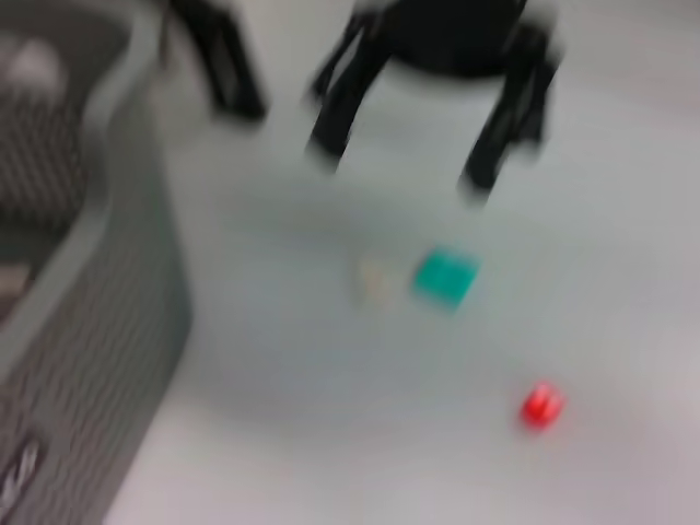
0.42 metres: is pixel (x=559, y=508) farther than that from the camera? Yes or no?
No.
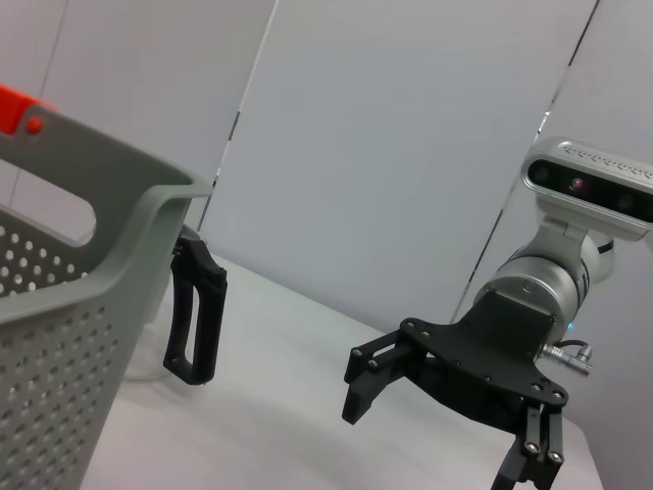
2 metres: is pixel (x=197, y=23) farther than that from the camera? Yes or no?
No.
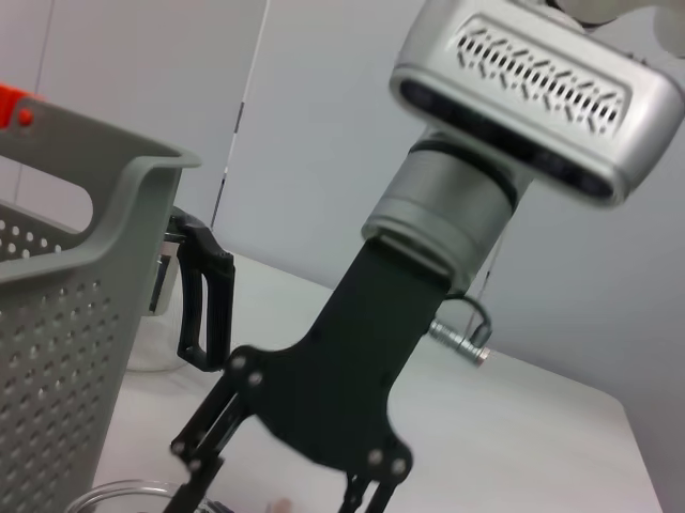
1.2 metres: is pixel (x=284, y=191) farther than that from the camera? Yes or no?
No.
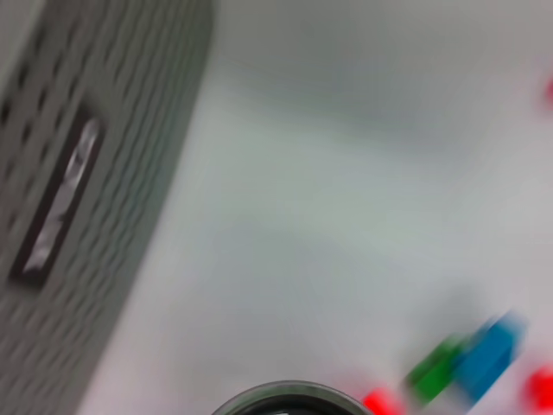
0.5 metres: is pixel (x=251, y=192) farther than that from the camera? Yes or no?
No.
